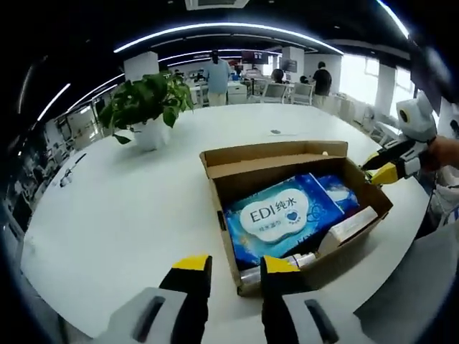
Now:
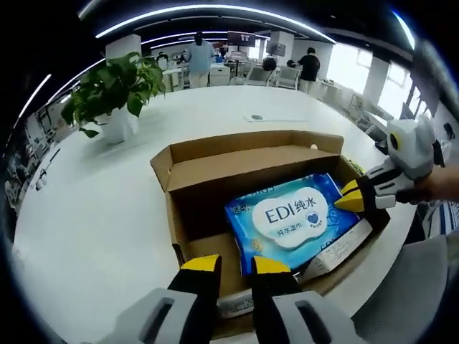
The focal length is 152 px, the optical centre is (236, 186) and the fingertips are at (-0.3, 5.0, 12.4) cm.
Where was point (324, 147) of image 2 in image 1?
[333, 152]
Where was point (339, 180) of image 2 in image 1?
[346, 178]
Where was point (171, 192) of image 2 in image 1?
[214, 179]
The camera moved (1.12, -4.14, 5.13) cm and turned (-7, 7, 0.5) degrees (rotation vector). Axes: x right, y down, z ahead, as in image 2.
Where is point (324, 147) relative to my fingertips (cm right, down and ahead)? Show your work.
Same point in image 1: (333, 152)
Lens distortion: too large to triangulate
Depth ≈ 26.8 cm
Right of the camera ≈ 18.1 cm
Down from the camera ≈ -8.2 cm
From the fingertips = (right, down, depth) - fingertips = (18.1, -8.2, 26.8) - (-0.3, 5.0, 12.4) = (18.4, -13.2, 14.4) cm
Between the fingers? no
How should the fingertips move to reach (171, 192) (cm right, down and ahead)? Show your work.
Same point in image 1: (214, 179)
Lens distortion: small
With the camera's turn undone = (214, 179) rotated by (7, -7, -0.5) degrees = (194, 160)
Disparity in y = 160 - 192 = -32 px
Pixels from centre = 160 - 186 = -26 px
Depth = (focal length × move down - pixels from centre × move ahead) / disparity = (152 × (-4.14) - (-26) × 5.13) / (-32) = (-629.28 - (-133.38)) / (-32) = -495.9 / (-32) = 15.5 cm
Right of the camera ≈ -7.1 cm
Down from the camera ≈ 0.6 cm
From the fingertips = (right, down, depth) - fingertips = (-7.1, 0.6, 15.5) - (-0.3, 5.0, 12.4) = (-6.8, -4.4, 3.1) cm
Between the fingers? no
